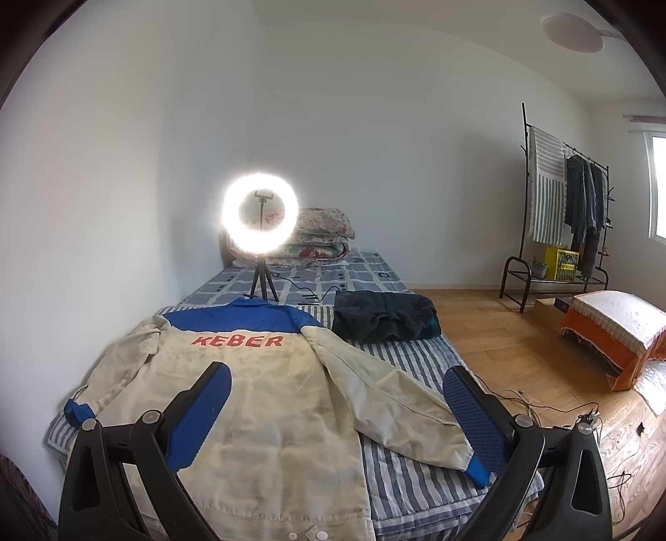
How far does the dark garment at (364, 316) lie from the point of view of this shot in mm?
762 millimeters.
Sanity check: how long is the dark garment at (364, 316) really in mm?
336 millimeters.
